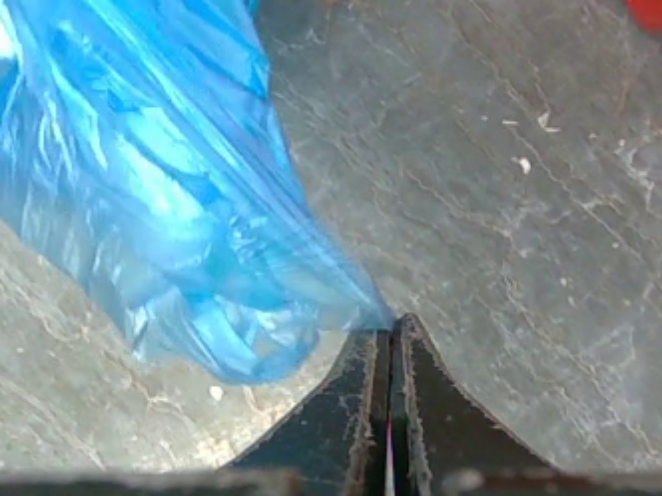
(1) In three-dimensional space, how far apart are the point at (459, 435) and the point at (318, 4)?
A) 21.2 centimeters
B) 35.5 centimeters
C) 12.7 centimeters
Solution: B) 35.5 centimeters
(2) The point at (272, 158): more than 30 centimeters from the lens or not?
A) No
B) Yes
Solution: A) No
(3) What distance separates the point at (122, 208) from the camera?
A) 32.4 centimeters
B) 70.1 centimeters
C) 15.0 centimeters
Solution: C) 15.0 centimeters
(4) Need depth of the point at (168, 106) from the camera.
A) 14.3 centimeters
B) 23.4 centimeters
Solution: A) 14.3 centimeters
